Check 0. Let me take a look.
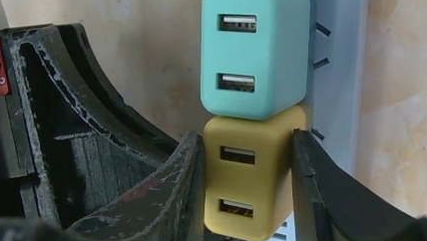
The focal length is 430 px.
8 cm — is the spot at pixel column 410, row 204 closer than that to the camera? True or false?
false

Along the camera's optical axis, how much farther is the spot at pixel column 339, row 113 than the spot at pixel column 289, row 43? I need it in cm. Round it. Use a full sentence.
The camera's distance to the spot at pixel column 339, row 113 is greater than its distance to the spot at pixel column 289, row 43 by 3 cm.

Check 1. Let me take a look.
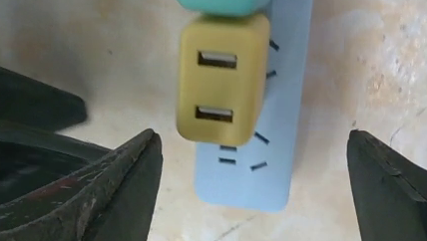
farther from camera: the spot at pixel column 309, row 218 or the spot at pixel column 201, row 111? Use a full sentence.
Comparing the spot at pixel column 309, row 218 with the spot at pixel column 201, row 111, the object at greater depth is the spot at pixel column 309, row 218.

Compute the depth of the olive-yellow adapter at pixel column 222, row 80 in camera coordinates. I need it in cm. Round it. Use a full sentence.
The camera's distance to the olive-yellow adapter at pixel column 222, row 80 comes out to 14 cm.

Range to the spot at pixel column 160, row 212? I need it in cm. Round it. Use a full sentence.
Looking through the camera, the spot at pixel column 160, row 212 is about 25 cm away.

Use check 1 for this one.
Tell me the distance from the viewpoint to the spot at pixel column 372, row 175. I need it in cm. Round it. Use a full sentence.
In camera coordinates, the spot at pixel column 372, row 175 has a depth of 11 cm.

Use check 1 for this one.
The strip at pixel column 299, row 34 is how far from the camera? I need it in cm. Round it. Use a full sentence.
The distance between the lens and the strip at pixel column 299, row 34 is 17 cm.

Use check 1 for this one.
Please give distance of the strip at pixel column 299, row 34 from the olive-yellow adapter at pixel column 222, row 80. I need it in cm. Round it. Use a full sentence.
The estimated distance from the olive-yellow adapter at pixel column 222, row 80 to the strip at pixel column 299, row 34 is 5 cm.

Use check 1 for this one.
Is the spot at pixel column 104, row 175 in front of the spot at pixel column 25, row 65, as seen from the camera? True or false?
true

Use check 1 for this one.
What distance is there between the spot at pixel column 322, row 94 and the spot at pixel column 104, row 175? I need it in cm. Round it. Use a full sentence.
Taking depth into account, the spot at pixel column 322, row 94 and the spot at pixel column 104, row 175 are 13 cm apart.

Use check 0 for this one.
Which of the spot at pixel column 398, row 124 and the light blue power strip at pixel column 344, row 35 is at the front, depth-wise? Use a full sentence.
Of the spot at pixel column 398, row 124 and the light blue power strip at pixel column 344, row 35, nearest the camera position is the light blue power strip at pixel column 344, row 35.

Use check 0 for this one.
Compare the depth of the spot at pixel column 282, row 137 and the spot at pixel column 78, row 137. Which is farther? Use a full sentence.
Of the spot at pixel column 282, row 137 and the spot at pixel column 78, row 137, the one farther from the camera is the spot at pixel column 78, row 137.

